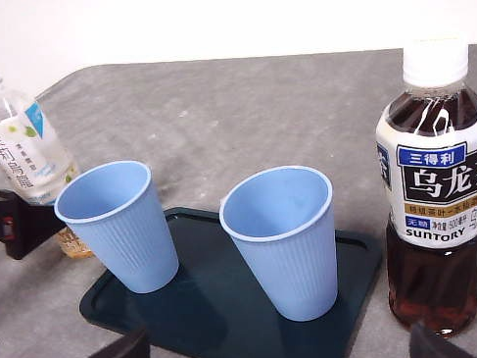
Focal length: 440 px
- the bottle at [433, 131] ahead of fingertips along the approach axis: 4.7 inches
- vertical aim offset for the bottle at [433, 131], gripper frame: up by 1.6 inches
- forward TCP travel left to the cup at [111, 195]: 11.7 inches
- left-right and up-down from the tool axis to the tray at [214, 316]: left by 2.3 inches / down by 5.3 inches
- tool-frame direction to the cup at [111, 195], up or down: down
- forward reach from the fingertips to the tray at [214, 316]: 9.1 inches
